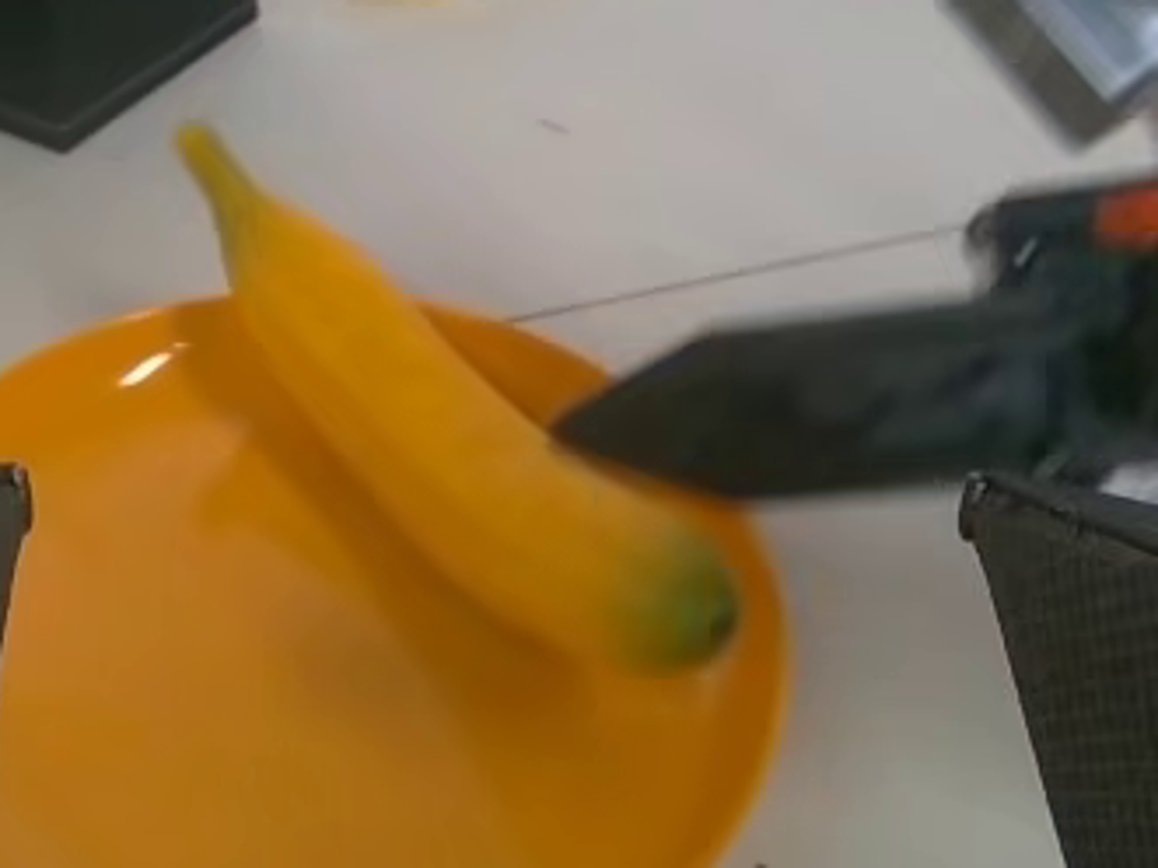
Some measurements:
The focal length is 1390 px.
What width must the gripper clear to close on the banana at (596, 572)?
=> My estimate is 3.4 cm.
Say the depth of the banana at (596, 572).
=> About 25.4 cm.
